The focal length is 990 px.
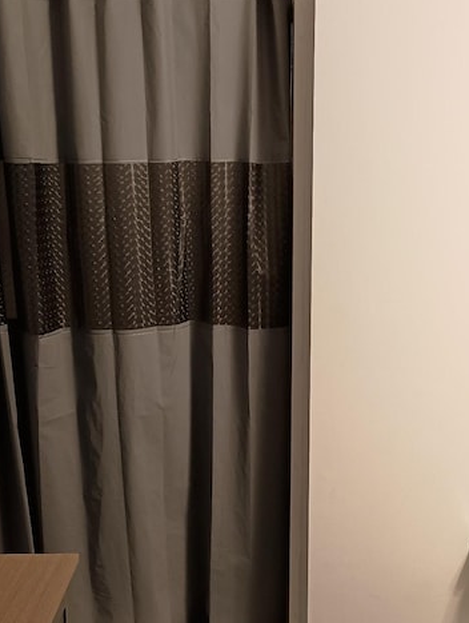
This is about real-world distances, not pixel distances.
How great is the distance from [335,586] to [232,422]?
0.51 m

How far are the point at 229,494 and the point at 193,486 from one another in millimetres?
127

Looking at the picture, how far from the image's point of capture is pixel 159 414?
262 cm

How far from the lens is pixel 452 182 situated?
2393mm

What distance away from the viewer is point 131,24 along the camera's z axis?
2484 mm

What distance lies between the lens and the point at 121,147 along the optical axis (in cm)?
252

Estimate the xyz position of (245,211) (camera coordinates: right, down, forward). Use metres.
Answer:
(0.03, -0.25, 2.56)

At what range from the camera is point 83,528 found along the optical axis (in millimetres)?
2685

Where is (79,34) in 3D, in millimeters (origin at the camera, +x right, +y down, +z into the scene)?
(-374, -670, 2488)

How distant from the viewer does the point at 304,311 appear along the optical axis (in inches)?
99.6

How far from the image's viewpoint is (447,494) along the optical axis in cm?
251

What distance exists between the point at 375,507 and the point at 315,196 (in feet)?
2.65

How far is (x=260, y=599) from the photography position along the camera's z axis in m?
2.72

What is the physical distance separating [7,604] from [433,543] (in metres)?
1.30

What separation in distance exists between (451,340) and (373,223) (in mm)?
353

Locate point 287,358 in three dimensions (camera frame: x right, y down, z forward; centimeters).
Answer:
(14, 12, 261)

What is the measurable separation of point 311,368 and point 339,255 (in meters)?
0.29

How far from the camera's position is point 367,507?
251cm
